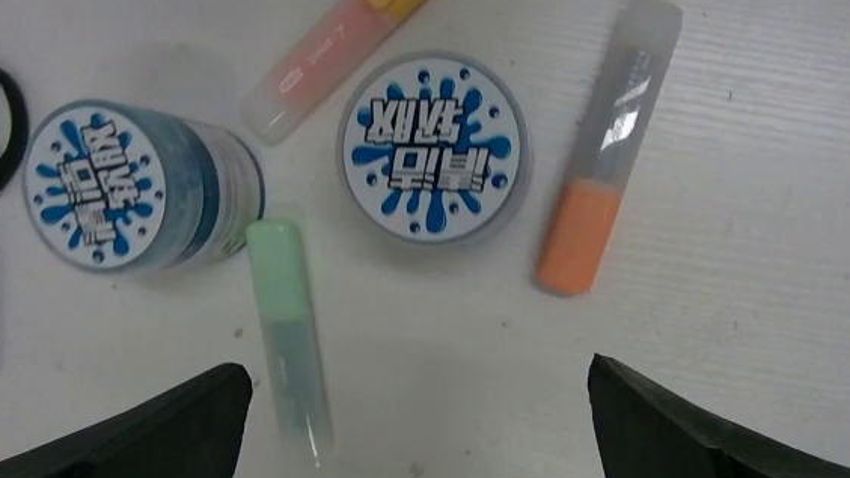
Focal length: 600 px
[request] Teleop check — nudging the hand 40 centimeters forward, would it still be short of the pink-orange marker at (348, 29)?
Options: Yes | No
[reply] No
[request] Teleop check — nudging the hand 5 centimeters forward, would it still be short of the orange marker at (609, 150)?
Options: No | Yes
[reply] Yes
[request] Teleop check — nudging the hand 5 centimeters forward, would it still be short of the green marker at (288, 329)?
Options: No | Yes
[reply] Yes
[request] Which way is the orange marker at (609, 150) from the gripper, left or right?
Options: right | left
[reply] right
[request] In the left-right direction, how far is the green marker at (288, 329) from the fingers?
Options: 6.4 centimeters left | 6.4 centimeters right
[reply] 6.4 centimeters left
[request] Where is the pink-orange marker at (348, 29) left-right relative to the gripper fingers, and how far?
Options: 3.1 centimeters left | 3.1 centimeters right
[reply] 3.1 centimeters left
